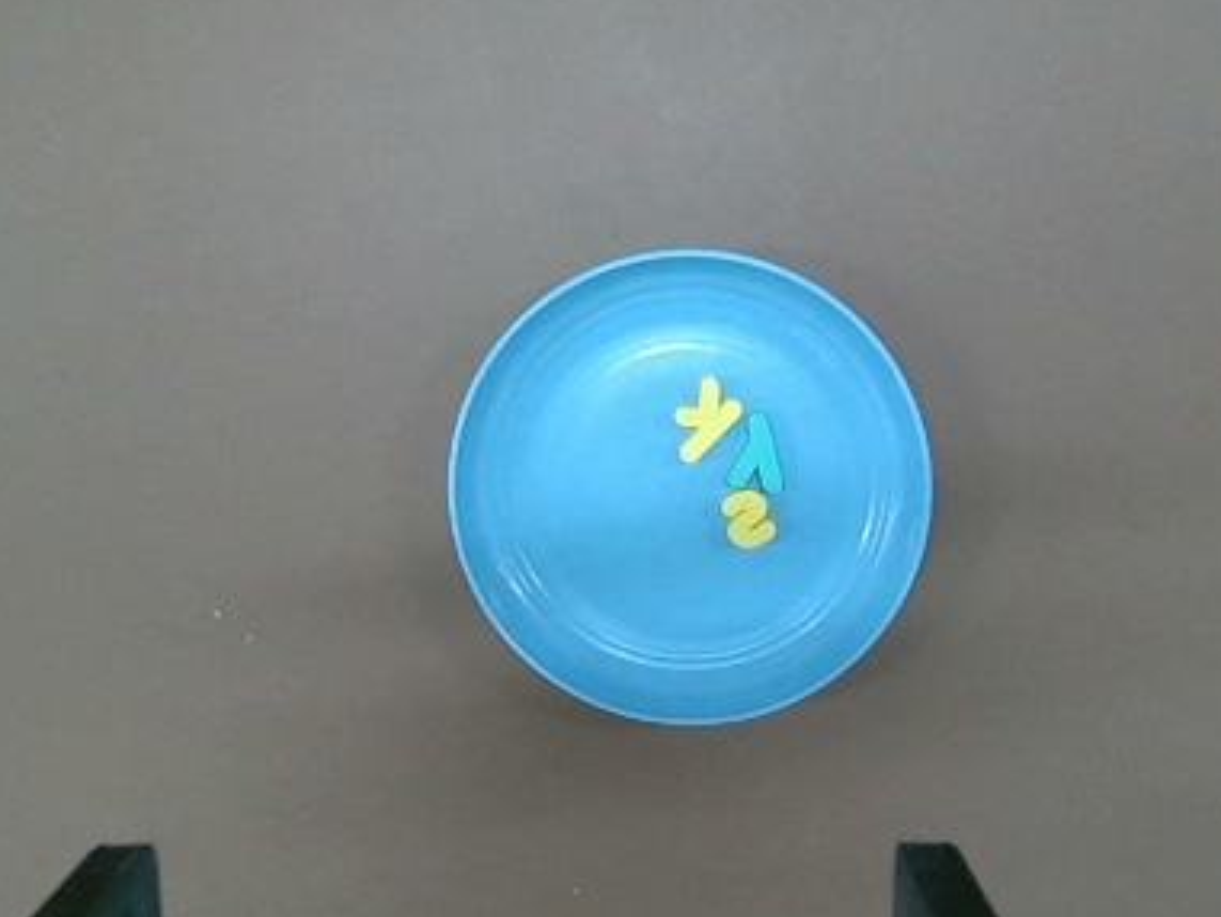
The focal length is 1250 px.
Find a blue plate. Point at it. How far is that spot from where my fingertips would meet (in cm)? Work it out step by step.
Where the fingertips would meet: pixel (531, 871), depth ~ 16.4 cm
Blue plate: pixel (709, 588), depth ~ 52.9 cm
Ahead = object depth - fingertip depth = 52.9 - 16.4 = 36.5 cm
Right of the fingertips ~ 5.3 cm
Down from the fingertips ~ 1.7 cm
Straight-line distance = sqrt(ahead**2 + right**2 + down**2) = sqrt(36.5**2 + 5.3**2 + 1.7**2) = 36.9 cm
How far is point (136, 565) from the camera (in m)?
0.548
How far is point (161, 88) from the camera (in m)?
0.526
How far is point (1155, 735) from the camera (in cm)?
53.3
